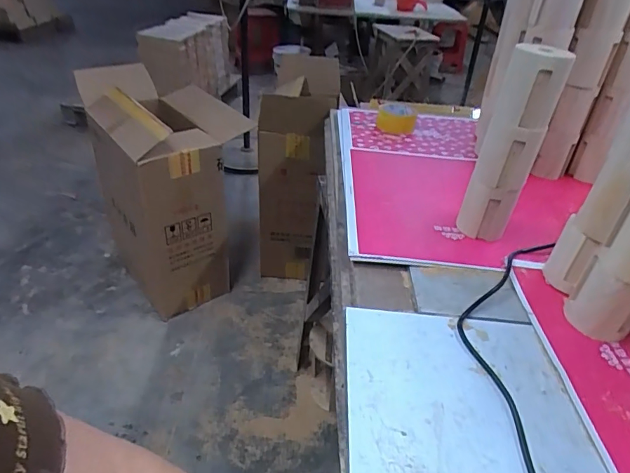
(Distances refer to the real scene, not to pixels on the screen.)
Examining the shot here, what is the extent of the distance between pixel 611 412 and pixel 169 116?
1.362m

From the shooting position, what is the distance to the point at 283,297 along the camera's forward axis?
1.581 meters

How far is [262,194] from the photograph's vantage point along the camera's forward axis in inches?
59.29

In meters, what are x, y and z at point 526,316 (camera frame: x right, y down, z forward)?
(0.288, 0.110, 0.607)

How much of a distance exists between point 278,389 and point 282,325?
0.847ft

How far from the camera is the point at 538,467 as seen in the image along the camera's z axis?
437mm

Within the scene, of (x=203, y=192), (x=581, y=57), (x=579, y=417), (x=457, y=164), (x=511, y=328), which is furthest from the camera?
(x=203, y=192)

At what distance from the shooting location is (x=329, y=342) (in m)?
1.181

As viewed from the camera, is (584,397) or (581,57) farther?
(581,57)

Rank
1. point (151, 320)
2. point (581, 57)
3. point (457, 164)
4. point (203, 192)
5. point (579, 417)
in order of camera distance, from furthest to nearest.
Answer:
point (151, 320) > point (203, 192) > point (457, 164) > point (581, 57) > point (579, 417)

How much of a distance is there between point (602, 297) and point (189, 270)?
1154 mm

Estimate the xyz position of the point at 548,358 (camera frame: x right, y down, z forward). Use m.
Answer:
(0.289, 0.151, 0.552)

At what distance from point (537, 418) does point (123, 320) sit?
130.8cm

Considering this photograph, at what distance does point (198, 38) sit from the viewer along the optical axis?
8.016ft

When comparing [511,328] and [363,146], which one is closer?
[511,328]

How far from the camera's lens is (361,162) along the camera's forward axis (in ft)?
3.385

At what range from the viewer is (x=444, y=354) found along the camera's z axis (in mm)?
547

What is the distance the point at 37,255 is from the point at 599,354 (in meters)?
1.797

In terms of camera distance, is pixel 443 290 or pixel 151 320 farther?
pixel 151 320

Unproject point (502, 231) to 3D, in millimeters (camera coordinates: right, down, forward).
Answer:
(315, -9, 747)

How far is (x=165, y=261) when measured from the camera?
54.94 inches

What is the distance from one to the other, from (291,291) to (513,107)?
109.8 centimetres

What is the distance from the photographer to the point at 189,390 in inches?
49.42
